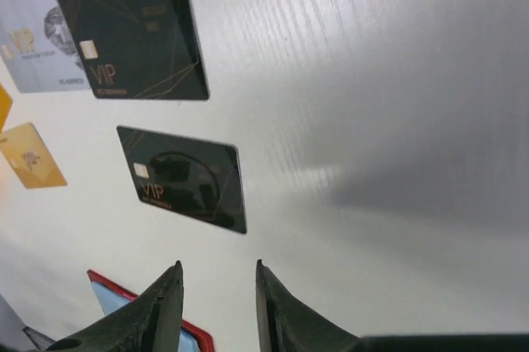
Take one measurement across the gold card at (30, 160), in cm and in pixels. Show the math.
True size ≈ 5.3 cm
Edges: (11, 129), (45, 186)
Size in pixels = √((45 − 11)² + (186 − 129)²) = 66 px
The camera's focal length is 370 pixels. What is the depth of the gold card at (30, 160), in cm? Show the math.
Depth = focal length × true size / size in pixels = 370 × 5.3 / 66 = 29.7 cm
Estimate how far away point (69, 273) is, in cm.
41.8
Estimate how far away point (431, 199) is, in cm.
13.1
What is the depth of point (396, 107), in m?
0.12
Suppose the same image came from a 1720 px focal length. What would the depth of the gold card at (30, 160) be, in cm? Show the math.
Depth = focal length × true size / size in pixels = 1720 × 5.3 / 66 = 138.1 cm
